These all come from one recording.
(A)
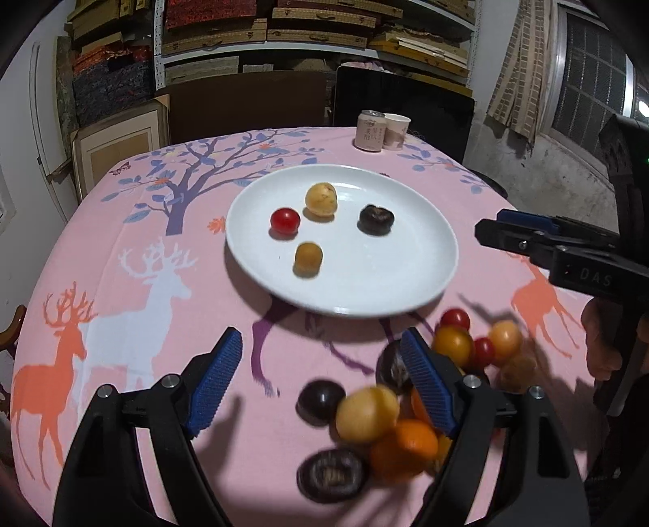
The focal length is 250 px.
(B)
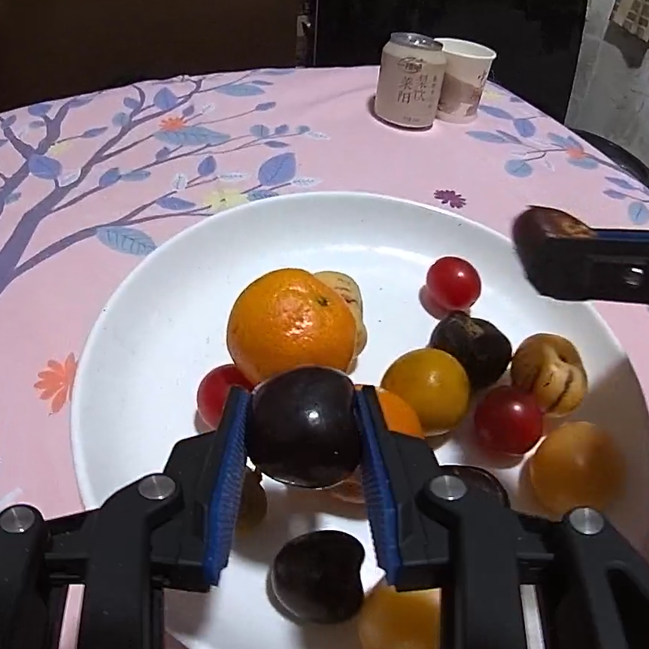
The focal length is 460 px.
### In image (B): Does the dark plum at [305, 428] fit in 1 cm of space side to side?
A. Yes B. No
B

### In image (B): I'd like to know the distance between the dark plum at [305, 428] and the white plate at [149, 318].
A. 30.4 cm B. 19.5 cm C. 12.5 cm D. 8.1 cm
C

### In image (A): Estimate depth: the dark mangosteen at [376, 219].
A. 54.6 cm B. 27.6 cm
B

